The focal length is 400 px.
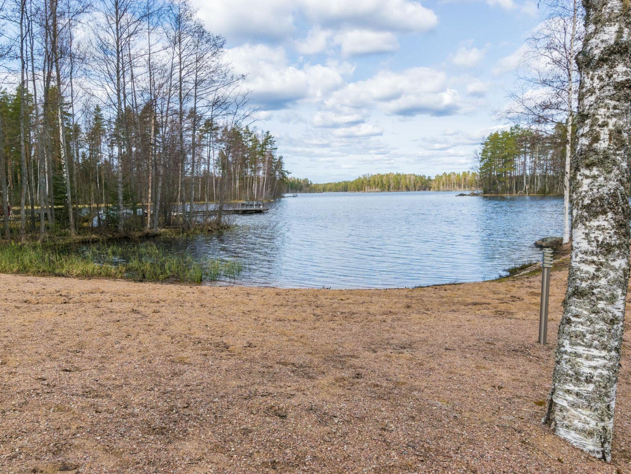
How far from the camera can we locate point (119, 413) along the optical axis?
10.00 ft

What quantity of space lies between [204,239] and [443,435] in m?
21.3

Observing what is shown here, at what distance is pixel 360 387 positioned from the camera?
146 inches

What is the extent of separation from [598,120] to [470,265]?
1252 cm

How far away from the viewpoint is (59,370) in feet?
12.5

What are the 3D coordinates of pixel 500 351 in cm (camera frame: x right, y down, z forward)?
(231, 143, 496)

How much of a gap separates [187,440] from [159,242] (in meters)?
20.0

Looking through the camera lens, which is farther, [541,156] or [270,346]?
[541,156]

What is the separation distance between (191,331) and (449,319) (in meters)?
4.11

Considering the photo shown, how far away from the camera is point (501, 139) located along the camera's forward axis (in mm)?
77312

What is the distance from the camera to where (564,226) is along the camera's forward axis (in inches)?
622

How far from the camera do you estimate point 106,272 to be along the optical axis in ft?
38.4

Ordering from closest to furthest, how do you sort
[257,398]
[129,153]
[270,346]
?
[257,398], [270,346], [129,153]

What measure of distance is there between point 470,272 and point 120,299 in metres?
10.5

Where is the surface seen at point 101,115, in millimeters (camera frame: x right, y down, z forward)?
(-17455, -9879, 32469)

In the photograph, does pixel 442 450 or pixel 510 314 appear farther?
pixel 510 314

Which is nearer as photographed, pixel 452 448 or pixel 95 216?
pixel 452 448

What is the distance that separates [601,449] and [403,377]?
1.69m

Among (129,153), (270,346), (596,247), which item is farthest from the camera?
(129,153)

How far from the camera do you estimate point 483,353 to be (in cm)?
488

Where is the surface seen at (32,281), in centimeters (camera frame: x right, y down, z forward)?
(-651, 102, 914)

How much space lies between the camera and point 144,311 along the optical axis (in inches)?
253

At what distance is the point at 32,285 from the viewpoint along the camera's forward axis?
27.6 feet
